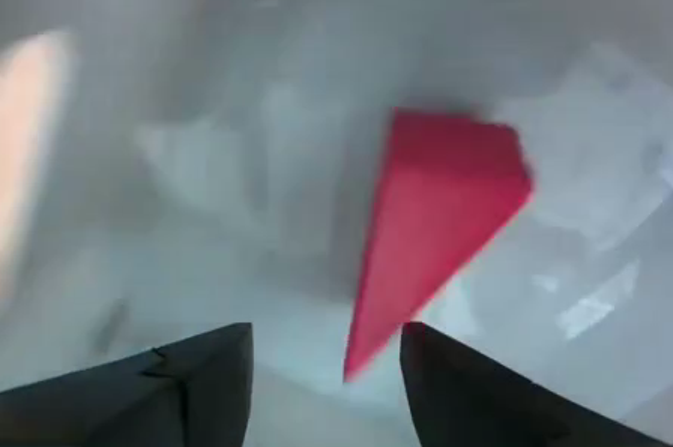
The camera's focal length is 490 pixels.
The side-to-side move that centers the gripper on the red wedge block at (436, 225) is 2.0 centimetres to the right.
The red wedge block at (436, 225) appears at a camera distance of 9.7 centimetres.
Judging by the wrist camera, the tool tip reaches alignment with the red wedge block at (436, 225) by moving up.
